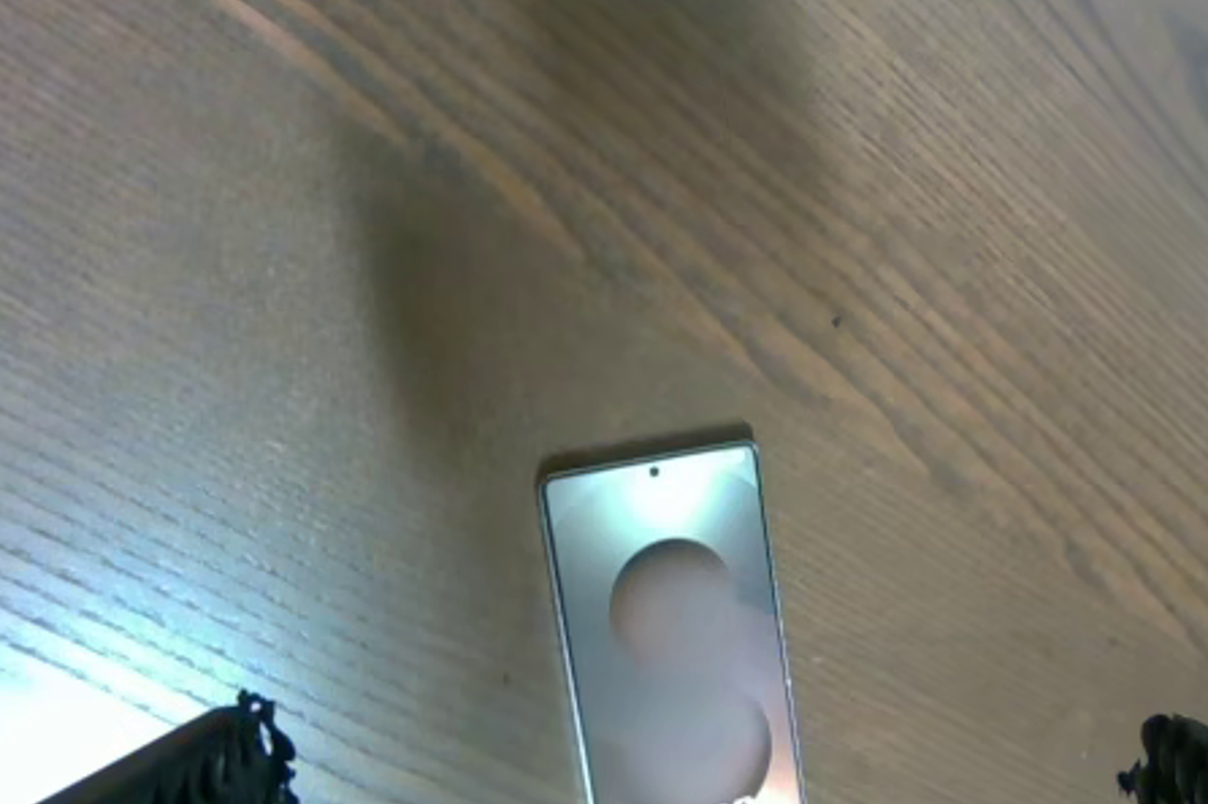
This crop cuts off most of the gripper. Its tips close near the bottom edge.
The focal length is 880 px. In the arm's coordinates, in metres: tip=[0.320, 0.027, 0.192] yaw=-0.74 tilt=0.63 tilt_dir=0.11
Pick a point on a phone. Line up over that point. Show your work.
Phone: pixel (656, 523)
Where the gripper would land: (444, 561)
Error right in the picture: about 0.067 m
Error up in the picture: about 0.011 m
Picture right, in the arm's axes = (cos(yaw), sin(yaw)) = (cos(-0.74), sin(-0.74)) = (0.738, -0.674)
Picture up, in the arm's axes = (-sin(yaw), cos(yaw)) = (0.674, 0.738)
Move = error right * picture right + error up * picture up = 0.067 * (0.738, -0.674) + 0.011 * (0.674, 0.738) = (0.057, -0.037) m
New position = tip + move = (0.320, 0.027) + (0.057, -0.037) = (0.377, -0.010) m
Length of the move = sqrt(0.057^2 + (-0.037)^2) = 0.068 m
Lined up before moving (within 0.02 m)? 0.068 >= 0.02, so no
